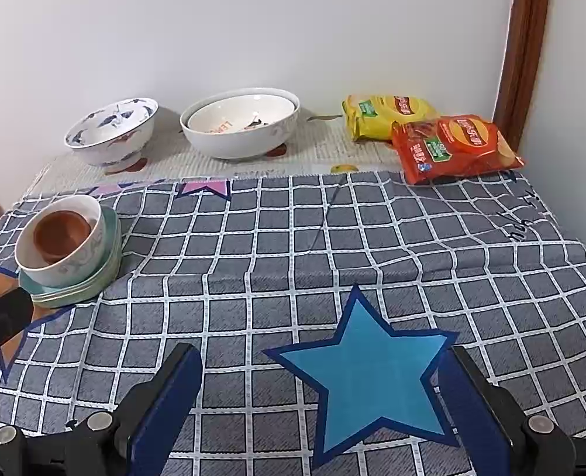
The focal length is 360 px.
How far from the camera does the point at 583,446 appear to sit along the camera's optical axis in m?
0.055

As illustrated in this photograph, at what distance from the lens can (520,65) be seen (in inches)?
22.13

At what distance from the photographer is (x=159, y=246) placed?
1.396 feet

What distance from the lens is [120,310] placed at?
1.140ft

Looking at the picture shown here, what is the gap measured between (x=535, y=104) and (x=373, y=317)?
593mm

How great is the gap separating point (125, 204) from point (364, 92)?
47.7 cm

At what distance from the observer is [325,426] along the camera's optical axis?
0.256 meters

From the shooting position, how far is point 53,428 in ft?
0.817

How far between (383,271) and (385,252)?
0.165 ft

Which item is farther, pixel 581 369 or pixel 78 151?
pixel 78 151

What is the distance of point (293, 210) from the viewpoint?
455 millimetres

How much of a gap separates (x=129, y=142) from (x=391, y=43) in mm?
496

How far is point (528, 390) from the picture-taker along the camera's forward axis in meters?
0.250

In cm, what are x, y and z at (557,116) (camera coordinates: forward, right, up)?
(51.6, 49.1, 23.8)

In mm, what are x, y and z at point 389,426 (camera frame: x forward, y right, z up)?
(251, 74, -150)

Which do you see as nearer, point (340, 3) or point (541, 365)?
point (541, 365)

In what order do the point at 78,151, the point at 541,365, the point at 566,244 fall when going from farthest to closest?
the point at 78,151, the point at 566,244, the point at 541,365

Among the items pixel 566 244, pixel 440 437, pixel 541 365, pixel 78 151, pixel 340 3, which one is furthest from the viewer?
pixel 340 3

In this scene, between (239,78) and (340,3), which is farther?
(239,78)

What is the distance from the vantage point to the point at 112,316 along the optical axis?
1.133 feet

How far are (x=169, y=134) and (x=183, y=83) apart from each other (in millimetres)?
102

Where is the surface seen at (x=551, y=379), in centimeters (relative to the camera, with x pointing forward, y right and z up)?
(25.2, 23.8, -13.1)

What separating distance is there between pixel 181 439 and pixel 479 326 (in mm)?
291
